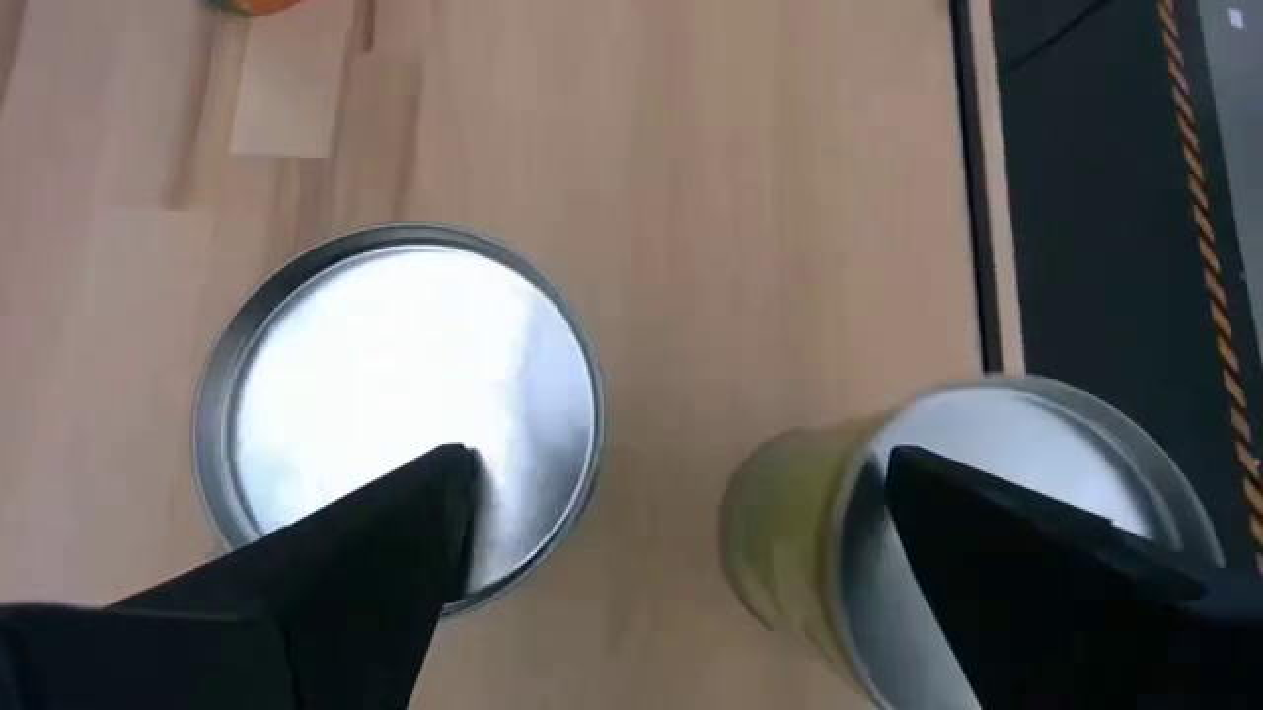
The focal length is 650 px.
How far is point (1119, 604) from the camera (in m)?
0.063
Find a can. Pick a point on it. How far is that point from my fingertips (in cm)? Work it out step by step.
Where the fingertips would meet: pixel (690, 471), depth ≈ 10.9 cm
Can: pixel (405, 346), depth ≈ 11.4 cm
Ahead = object depth - fingertip depth = 11.4 - 10.9 = 0.5 cm
Right of the fingertips ≈ -5.0 cm
Down from the fingertips ≈ -2.1 cm
Straight-line distance = sqrt(ahead^2 + right^2 + down^2) = sqrt(0.5^2 + (-5.0)^2 + (-2.1)^2) = 5.4 cm
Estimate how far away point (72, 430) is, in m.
0.238
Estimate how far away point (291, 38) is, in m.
0.273
